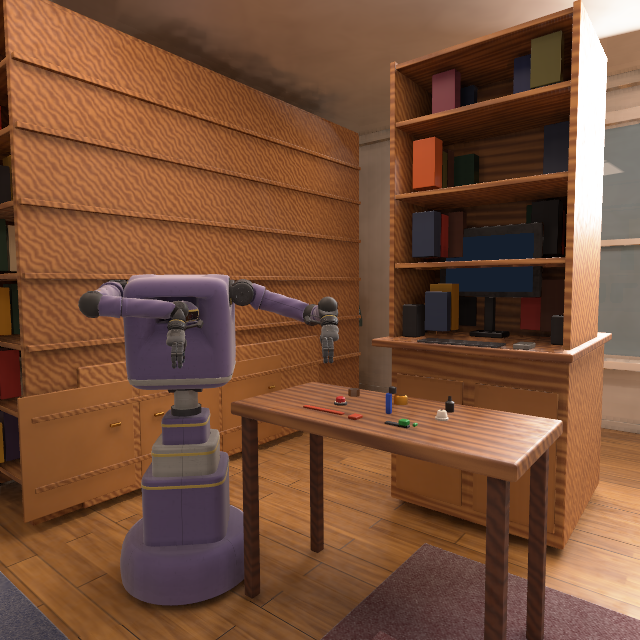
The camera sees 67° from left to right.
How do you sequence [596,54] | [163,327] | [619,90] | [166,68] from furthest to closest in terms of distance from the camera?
1. [619,90]
2. [166,68]
3. [596,54]
4. [163,327]

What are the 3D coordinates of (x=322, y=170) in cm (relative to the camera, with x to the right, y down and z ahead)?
(2.2, -128.6, 414.5)

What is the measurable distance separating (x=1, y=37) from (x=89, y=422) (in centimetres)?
219.8

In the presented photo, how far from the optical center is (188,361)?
1.91 metres

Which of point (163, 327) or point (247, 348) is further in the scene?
point (247, 348)

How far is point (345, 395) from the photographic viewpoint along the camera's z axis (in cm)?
201.4

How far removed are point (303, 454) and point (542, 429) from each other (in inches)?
91.59

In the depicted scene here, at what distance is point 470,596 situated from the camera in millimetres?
1910

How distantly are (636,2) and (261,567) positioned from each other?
3.82m

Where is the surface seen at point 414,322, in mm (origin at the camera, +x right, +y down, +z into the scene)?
(516, 14, 2631)

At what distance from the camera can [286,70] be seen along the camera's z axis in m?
3.82

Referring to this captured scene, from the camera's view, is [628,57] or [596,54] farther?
[628,57]

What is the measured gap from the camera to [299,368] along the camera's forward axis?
3983mm

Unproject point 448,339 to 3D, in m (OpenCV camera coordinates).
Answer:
(0.651, 0.099, 2.440)

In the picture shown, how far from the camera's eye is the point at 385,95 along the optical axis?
4338 mm

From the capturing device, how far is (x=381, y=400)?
192.3 cm

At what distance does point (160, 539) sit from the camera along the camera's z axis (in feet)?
6.46

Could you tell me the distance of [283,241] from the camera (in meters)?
3.80

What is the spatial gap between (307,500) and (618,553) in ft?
5.18

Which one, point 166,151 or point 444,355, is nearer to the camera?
point 444,355

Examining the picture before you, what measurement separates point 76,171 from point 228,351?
4.662 ft

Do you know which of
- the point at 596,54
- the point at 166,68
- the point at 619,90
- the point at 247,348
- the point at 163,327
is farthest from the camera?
the point at 619,90

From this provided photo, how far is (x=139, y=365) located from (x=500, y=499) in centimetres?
137.0
